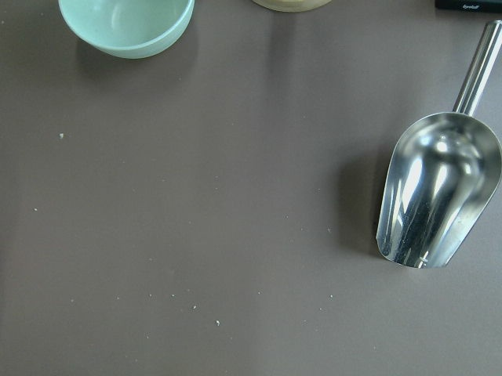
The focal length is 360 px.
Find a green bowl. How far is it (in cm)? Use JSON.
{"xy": [131, 29], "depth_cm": 39.5}
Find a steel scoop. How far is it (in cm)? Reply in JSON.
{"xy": [443, 175], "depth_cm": 33.9}
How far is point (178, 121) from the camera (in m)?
0.385
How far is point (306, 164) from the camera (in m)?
0.372
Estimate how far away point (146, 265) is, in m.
0.364
